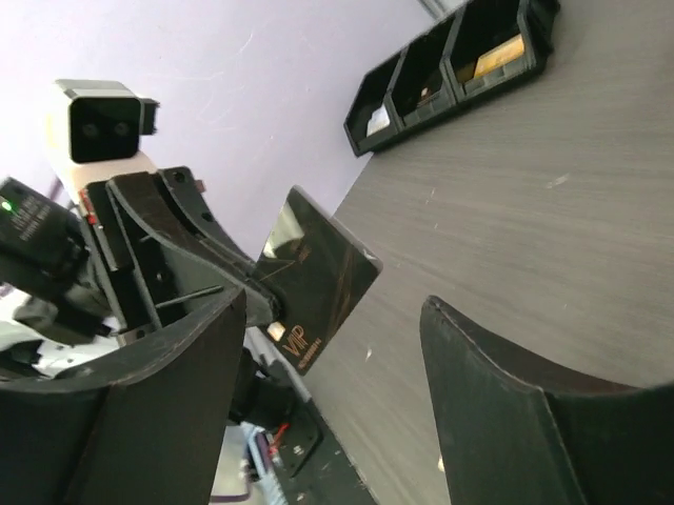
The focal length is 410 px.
Input: What's the distance to point 543,51 from the camera position in cm?
Output: around 52.2 cm
Input: i need the depth for the card at 317,278
Report lengths in cm.
Output: around 18.6 cm
Input: How far off is point 202,302 from whoever took this picture in cm?
Output: around 22.3 cm
Input: Please identify which of point 220,29 and point 599,122 is nearest the camera.
Output: point 599,122
